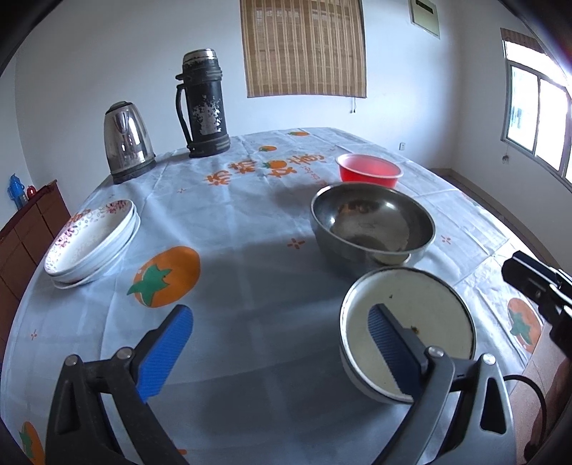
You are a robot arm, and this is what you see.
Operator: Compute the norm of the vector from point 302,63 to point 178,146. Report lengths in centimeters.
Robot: around 133.4 centimeters
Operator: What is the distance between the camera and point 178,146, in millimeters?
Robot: around 1626 millimeters
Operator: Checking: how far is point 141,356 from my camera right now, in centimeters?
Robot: around 6.4 centimeters
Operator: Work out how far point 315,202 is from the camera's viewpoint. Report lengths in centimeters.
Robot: around 21.6 centimeters
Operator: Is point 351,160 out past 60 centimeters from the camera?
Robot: no
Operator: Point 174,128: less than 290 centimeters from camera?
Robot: yes
